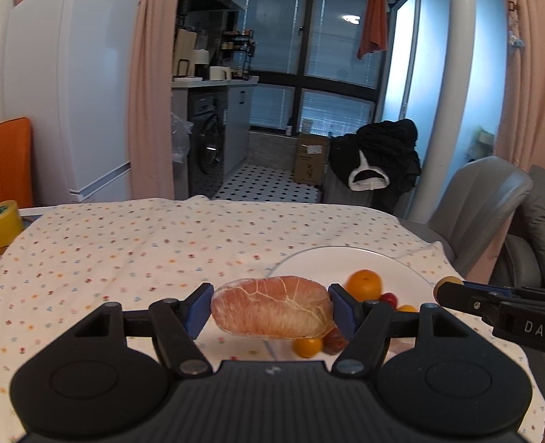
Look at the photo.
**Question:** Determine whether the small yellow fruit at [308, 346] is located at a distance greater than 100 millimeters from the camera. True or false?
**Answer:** true

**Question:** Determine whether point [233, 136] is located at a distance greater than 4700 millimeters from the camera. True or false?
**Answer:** false

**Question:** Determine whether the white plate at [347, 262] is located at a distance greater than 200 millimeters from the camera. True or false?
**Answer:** true

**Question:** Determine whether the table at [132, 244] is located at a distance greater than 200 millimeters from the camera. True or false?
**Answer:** true

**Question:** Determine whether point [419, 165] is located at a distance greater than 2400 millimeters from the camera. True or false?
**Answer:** false

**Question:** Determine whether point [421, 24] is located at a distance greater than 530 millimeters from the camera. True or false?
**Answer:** true

